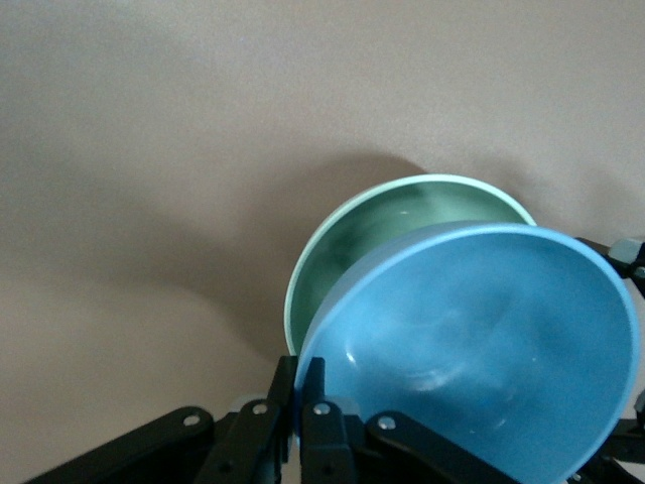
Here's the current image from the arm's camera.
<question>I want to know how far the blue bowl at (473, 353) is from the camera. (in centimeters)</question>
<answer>19.3 cm</answer>
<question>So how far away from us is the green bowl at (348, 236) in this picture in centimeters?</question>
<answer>21.8 cm</answer>
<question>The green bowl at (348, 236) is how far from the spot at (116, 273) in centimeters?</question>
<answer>13.1 cm</answer>
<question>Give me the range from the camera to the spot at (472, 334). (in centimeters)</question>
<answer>19.3 cm</answer>
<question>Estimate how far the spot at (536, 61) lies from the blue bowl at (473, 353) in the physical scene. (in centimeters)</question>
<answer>16.0 cm</answer>
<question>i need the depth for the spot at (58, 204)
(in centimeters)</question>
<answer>20.2 cm</answer>
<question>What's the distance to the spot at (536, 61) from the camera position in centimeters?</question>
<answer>21.0 cm</answer>
